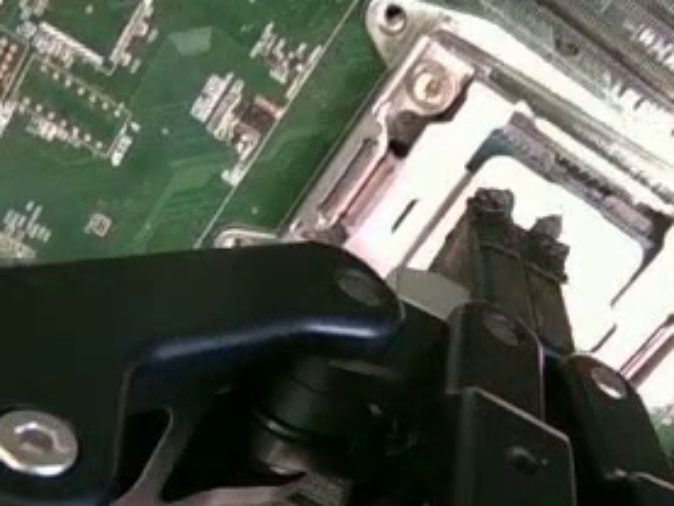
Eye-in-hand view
- how much further back is the spot at pixel (375,10) compared to the spot at pixel (15,412)
a. 9 in
b. 4 in
- b.
- whats closer to the camera the spot at pixel (648,482) or the spot at pixel (30,83)
a. the spot at pixel (648,482)
b. the spot at pixel (30,83)
- a.
- What depth does the camera see the spot at pixel (152,171) at?
a. 12 in
b. 8 in
c. 5 in
d. 3 in
- b.
